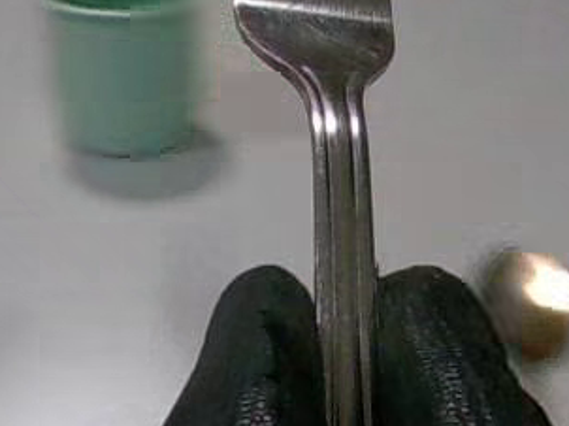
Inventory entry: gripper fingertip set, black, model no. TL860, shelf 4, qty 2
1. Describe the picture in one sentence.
Two black gripper fingers hold a metal fork above a pale surface, with a blurry green cup at the upper left and a shiny, blurry brownish object at the right.
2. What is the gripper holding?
A silver fork
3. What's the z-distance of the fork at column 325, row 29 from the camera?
The depth is 4.8 inches.
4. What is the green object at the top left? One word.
Cup
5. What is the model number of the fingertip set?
TL860
